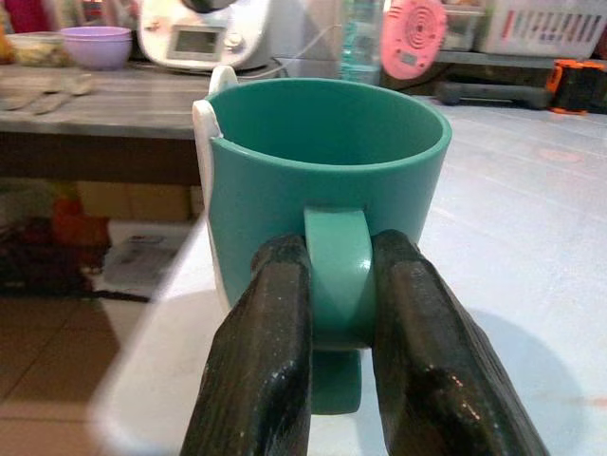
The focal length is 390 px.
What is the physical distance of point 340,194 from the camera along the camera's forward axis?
0.093 metres

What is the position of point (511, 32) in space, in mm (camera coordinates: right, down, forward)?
(395, -359, 724)

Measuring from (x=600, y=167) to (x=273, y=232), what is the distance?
49.0 cm

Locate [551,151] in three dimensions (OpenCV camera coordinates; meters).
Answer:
(0.315, -0.090, 0.486)

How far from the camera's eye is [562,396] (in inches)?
6.56

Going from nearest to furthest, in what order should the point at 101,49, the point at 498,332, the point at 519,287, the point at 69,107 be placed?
1. the point at 498,332
2. the point at 519,287
3. the point at 69,107
4. the point at 101,49

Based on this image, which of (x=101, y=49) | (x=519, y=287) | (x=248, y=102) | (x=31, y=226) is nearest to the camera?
(x=248, y=102)

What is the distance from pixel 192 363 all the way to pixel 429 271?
12.4 cm

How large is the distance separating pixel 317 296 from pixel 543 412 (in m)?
0.141

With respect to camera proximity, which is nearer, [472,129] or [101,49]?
[472,129]

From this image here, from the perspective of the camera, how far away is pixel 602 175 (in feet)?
1.371

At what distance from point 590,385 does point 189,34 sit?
0.895 meters

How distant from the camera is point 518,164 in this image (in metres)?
0.435

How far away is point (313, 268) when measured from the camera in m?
0.081

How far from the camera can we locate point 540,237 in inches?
11.43

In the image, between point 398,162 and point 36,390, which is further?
point 36,390

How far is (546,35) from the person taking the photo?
0.727 meters

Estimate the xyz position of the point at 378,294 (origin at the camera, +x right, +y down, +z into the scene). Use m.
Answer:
(0.015, 0.014, 0.077)

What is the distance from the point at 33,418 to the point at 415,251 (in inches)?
43.96

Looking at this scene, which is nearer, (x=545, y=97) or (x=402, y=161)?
(x=402, y=161)

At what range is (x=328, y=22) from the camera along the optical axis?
1.064m

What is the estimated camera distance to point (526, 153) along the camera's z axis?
0.476 meters

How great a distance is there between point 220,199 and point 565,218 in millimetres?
323
